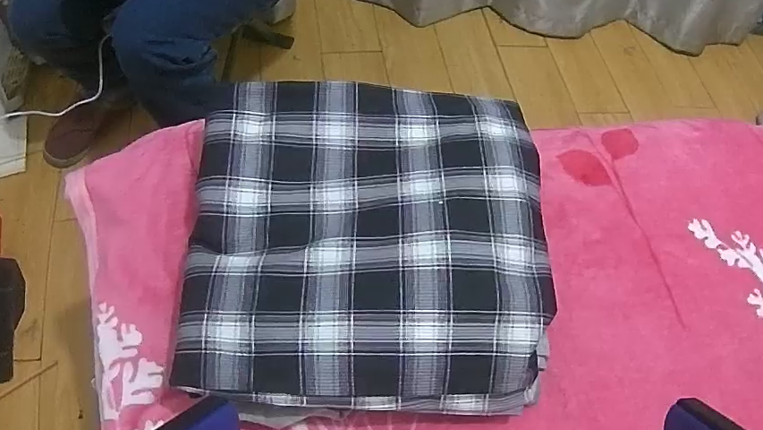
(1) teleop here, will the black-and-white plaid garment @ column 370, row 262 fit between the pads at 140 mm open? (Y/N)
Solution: N
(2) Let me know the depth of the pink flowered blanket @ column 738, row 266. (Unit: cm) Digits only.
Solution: 60.7
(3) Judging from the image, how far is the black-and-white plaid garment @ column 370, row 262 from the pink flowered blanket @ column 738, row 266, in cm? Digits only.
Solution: 36.9
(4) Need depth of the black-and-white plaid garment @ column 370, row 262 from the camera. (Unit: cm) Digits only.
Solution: 44.5
